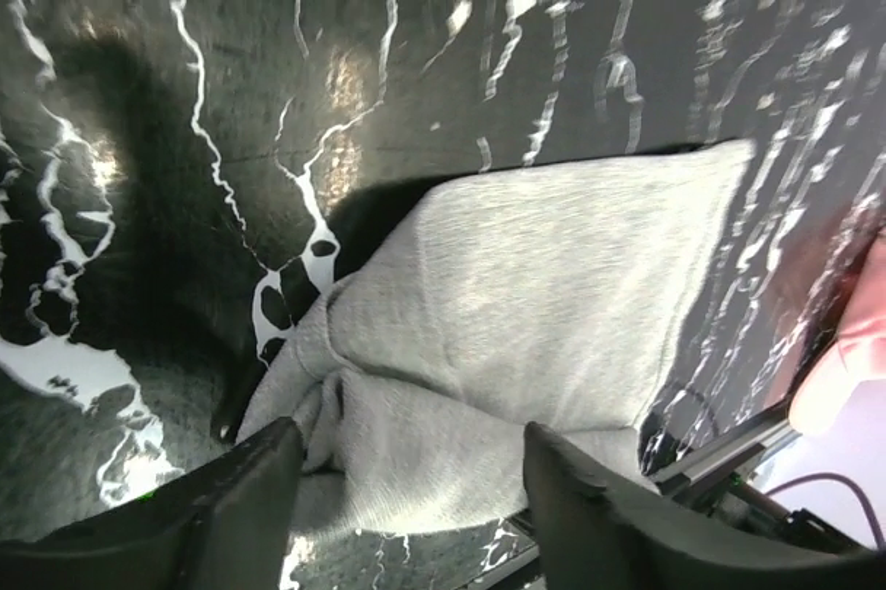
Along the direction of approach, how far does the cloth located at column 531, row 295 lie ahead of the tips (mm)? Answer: About 70 mm.
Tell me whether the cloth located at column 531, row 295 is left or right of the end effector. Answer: Hmm, right.
